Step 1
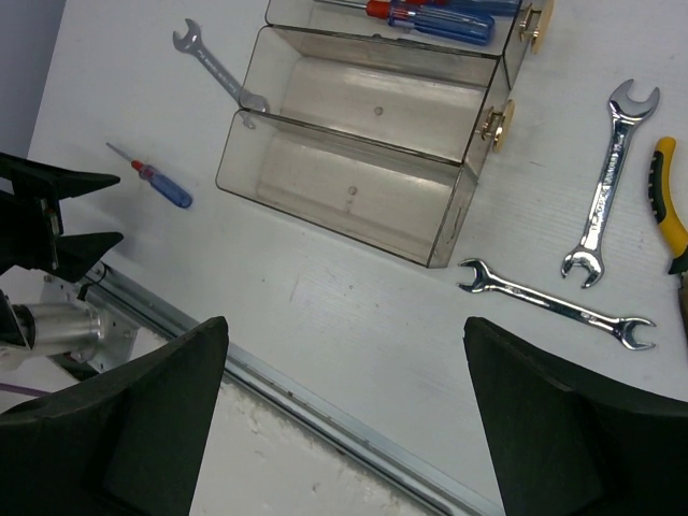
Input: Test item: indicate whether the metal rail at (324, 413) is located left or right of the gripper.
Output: Left.
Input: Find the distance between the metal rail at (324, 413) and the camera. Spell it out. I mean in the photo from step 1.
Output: Forty-one centimetres.
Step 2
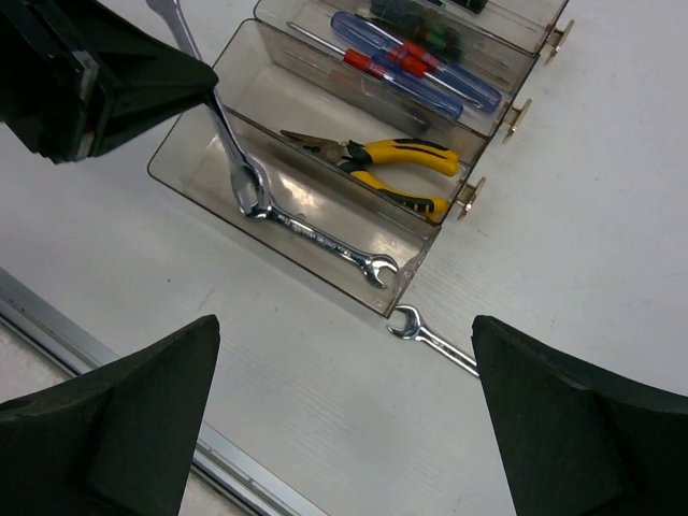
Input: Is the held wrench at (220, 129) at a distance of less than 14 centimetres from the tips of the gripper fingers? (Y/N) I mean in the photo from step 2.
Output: N.
